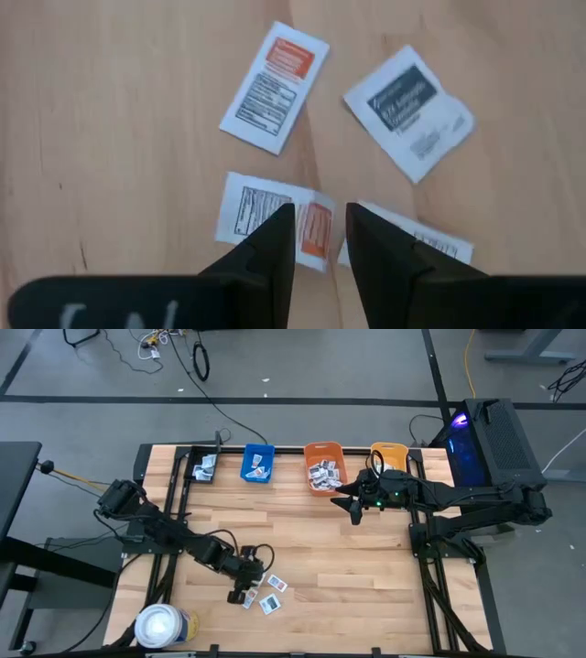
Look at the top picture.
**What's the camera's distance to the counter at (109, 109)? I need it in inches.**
5.3 inches

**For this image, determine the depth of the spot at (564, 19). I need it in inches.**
7.0 inches

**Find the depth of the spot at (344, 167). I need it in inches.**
5.7 inches

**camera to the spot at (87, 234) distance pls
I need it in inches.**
5.0 inches

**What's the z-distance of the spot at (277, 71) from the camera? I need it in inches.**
5.8 inches

